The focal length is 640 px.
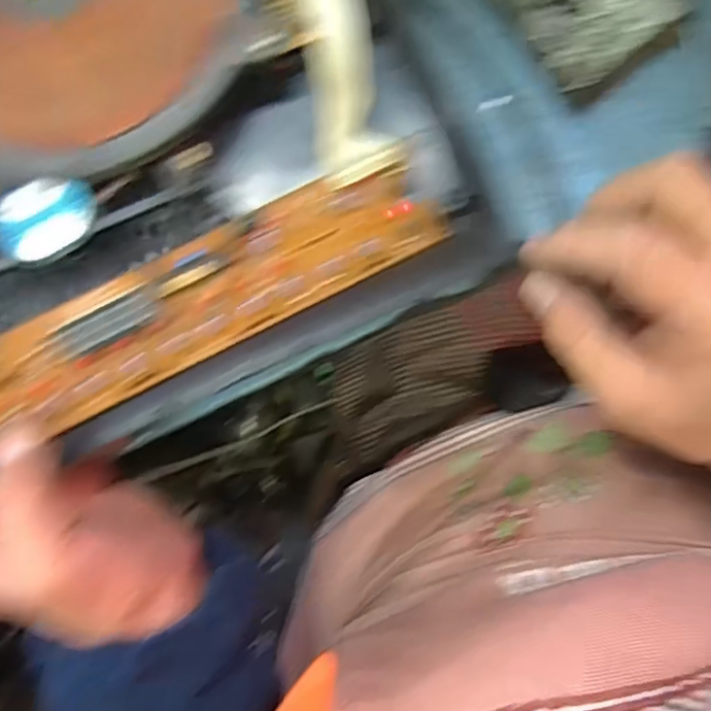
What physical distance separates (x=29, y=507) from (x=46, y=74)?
0.635ft

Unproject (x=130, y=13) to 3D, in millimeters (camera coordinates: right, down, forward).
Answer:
(-98, -151, 298)

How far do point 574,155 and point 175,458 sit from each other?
0.896 m

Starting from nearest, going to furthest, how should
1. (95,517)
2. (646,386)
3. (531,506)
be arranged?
(646,386) < (95,517) < (531,506)

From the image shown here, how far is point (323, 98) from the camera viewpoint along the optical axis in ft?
0.951

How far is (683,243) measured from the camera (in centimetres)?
21.7

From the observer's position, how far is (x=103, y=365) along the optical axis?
0.303m

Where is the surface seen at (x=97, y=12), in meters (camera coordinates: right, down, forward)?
(-0.113, -0.152, 0.301)

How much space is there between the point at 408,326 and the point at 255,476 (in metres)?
0.704

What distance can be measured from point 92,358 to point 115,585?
4.01 inches

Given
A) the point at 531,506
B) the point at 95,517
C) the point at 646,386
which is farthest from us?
the point at 531,506

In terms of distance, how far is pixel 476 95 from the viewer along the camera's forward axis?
0.322 meters

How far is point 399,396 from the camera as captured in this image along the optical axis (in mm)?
576

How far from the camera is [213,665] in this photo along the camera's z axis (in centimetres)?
31.4

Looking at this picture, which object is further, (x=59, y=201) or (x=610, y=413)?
(x=59, y=201)

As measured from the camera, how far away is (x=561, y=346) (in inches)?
10.04

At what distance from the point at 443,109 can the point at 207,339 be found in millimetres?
163

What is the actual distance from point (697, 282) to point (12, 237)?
291mm

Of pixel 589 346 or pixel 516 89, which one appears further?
pixel 516 89

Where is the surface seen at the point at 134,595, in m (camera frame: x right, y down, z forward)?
(-0.098, 0.109, 0.299)

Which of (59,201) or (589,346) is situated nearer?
(589,346)

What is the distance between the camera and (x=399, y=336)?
24.08 inches

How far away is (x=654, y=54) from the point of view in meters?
0.296
